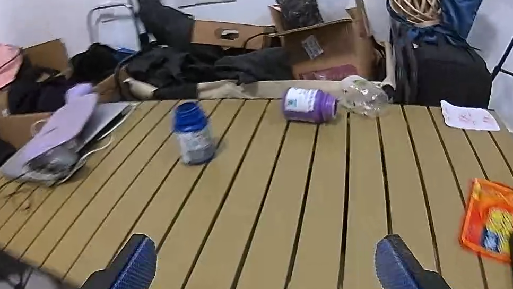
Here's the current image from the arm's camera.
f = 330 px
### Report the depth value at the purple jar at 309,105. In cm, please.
It's roughly 60.0 cm from the lens.

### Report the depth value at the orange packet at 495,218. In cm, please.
It's roughly 36.6 cm from the lens.

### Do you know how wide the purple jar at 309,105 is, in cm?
About 6.3 cm across.

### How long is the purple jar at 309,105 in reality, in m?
0.102 m, roughly.

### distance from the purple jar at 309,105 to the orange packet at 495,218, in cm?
Roughly 37.8 cm.

